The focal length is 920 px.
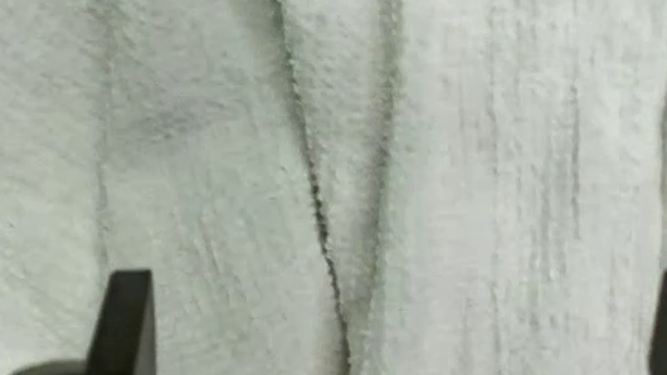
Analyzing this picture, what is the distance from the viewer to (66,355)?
0.909 ft

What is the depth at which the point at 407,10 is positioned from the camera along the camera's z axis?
0.883 ft

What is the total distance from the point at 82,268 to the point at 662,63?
7.12 inches

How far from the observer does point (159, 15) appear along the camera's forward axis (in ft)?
0.891

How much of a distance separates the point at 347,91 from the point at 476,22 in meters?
0.042

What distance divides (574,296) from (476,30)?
0.082 m

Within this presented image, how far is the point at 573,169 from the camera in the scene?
0.903ft

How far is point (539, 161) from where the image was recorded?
27.5cm

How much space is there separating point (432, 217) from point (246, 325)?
0.211 ft

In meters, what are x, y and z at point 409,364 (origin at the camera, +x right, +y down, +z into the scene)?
(0.022, 0.052, 0.273)

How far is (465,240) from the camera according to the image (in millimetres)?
272

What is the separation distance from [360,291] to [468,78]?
70 mm

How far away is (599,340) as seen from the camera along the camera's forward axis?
274mm

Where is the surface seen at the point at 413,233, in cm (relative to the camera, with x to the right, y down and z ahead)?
(2.3, 1.3, 27.2)

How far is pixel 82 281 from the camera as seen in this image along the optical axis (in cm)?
27.7

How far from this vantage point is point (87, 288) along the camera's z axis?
0.277m

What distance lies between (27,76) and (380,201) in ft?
0.374

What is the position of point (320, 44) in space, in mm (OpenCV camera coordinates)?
(-4, -41, 267)
